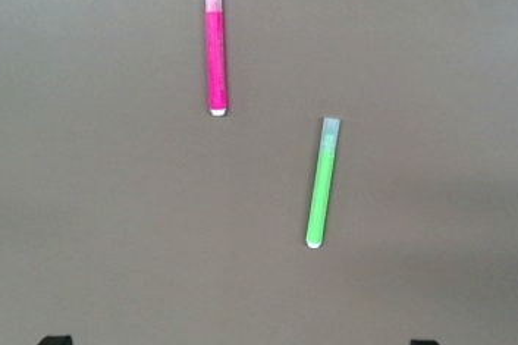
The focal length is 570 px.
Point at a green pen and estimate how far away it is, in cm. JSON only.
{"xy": [332, 124], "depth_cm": 55.5}
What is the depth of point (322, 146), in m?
0.558
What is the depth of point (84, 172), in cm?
56.8
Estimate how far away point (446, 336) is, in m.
0.601
